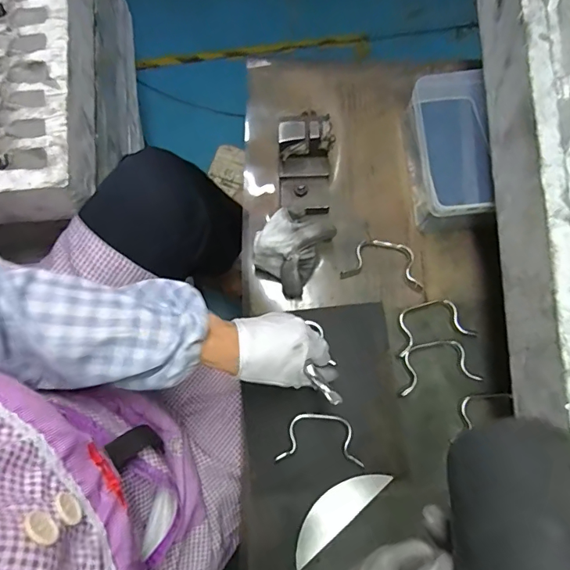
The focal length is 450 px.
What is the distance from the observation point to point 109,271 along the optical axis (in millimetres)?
486

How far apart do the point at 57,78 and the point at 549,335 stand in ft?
1.775

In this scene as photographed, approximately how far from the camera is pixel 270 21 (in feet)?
5.977

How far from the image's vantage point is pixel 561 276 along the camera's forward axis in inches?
15.08

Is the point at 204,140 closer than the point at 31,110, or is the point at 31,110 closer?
the point at 31,110

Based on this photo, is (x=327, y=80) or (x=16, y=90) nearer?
(x=16, y=90)

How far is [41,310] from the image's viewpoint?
37.1 cm

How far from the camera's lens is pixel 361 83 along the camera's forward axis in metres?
0.642

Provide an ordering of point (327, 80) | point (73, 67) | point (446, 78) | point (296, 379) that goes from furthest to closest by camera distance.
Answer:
1. point (327, 80)
2. point (446, 78)
3. point (73, 67)
4. point (296, 379)

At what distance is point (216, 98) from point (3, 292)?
1355mm

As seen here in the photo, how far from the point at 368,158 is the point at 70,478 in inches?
20.44

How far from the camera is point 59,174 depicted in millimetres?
445

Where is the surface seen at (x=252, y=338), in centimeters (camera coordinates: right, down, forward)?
(-3.2, 5.2, 43.5)

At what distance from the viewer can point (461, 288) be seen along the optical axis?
0.570 meters

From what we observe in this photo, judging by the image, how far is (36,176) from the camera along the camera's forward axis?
44.5 centimetres

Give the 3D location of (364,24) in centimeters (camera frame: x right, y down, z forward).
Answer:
(30.0, -98.2, 173.0)

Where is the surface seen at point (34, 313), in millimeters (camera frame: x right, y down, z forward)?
(-209, 24, 366)

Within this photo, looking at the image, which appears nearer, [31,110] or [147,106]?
[31,110]

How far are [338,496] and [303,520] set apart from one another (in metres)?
0.047

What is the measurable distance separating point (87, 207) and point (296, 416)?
1.070 ft

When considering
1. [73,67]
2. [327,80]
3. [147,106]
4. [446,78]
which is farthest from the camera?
[147,106]

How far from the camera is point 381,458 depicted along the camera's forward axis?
50.5 centimetres

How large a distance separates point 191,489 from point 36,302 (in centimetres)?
28.3
